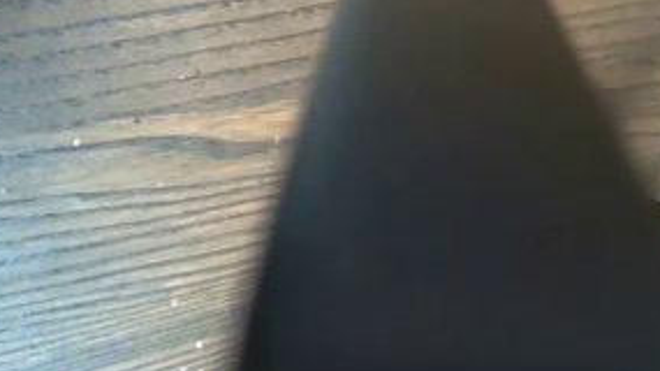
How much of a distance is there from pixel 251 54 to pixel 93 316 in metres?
0.086

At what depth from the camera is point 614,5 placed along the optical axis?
267 mm

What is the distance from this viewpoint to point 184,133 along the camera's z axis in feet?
0.668

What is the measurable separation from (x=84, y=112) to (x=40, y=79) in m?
0.013

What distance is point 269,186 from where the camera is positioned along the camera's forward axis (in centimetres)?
22.9

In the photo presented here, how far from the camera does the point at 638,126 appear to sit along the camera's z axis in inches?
12.62

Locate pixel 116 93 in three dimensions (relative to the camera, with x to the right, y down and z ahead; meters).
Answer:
(-0.050, -0.022, 0.188)

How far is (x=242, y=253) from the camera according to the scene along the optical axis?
9.31 inches

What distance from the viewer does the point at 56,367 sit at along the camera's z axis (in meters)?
0.223

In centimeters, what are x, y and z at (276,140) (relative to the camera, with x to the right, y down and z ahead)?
(-1.4, -1.3, 22.0)

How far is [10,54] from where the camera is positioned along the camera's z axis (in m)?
0.171

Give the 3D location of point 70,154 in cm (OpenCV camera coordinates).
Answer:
(-6.1, -0.7, 19.0)

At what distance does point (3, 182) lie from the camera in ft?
0.608

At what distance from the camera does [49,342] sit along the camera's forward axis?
21.8 cm
